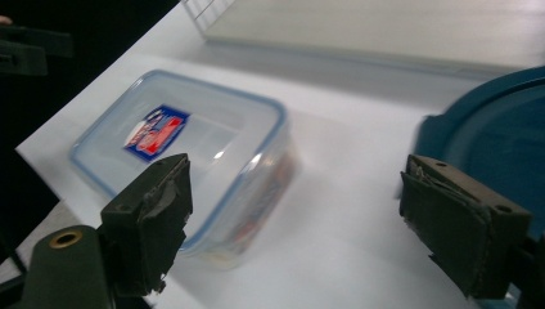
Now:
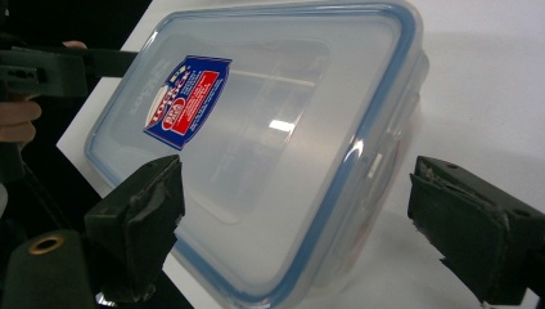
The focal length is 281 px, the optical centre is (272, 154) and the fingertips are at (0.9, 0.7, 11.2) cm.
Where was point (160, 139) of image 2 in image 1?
[134, 155]
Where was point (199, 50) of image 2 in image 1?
[172, 102]
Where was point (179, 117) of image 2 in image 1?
[151, 143]
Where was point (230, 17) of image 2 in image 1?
[195, 84]
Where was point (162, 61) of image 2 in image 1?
[143, 103]
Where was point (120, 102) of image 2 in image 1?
[104, 125]
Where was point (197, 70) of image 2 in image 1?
[168, 114]
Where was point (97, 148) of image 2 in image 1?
[80, 155]
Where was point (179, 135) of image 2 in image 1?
[148, 155]
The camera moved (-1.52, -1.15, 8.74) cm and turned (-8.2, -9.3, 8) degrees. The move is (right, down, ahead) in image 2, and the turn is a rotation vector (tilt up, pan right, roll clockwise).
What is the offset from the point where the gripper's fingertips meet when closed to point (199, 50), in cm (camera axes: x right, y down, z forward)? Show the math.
Match in image 1: (172, 102)
Lens distortion: small
With the camera's turn undone = (172, 102) rotated by (8.2, 9.3, -8) degrees = (210, 74)
Parallax in y = 74 - 50 = 24 px
Pixels from centre = 74 - 154 = -80 px
Depth = (focal length · move down - pixels from centre · move ahead) / parallax = (281 · (-1.15) - (-80) · 8.74) / 24 = (-323.15 - (-699.2)) / 24 = 376.05 / 24 = 15.7 cm
Right of the camera = (x - centre x) · depth / focal length = (199 - 272) · 15.7 / 281 = -4.1 cm
Down from the camera = (y - centre y) · depth / focal length = (50 - 154) · 15.7 / 281 = -5.8 cm
From the fingertips = (right, down, depth) - fingertips = (-4.1, -5.8, 15.7) - (0.9, 0.7, 11.2) = (-5.0, -6.5, 4.5) cm
Between the fingers? no
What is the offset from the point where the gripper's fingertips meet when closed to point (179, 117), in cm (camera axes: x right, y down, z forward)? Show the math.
Match in image 1: (151, 143)
Lens distortion: small, but the parallax is too slight for a reliable depth
Depth ≈ 15.3 cm
Right of the camera = (x - centre x) · depth / focal length = (179 - 272) · 15.3 / 281 = -5.1 cm
Down from the camera = (y - centre y) · depth / focal length = (117 - 154) · 15.3 / 281 = -2.0 cm
From the fingertips = (right, down, depth) - fingertips = (-5.1, -2.0, 15.3) - (0.9, 0.7, 11.2) = (-6.0, -2.7, 4.1) cm
Between the fingers? no
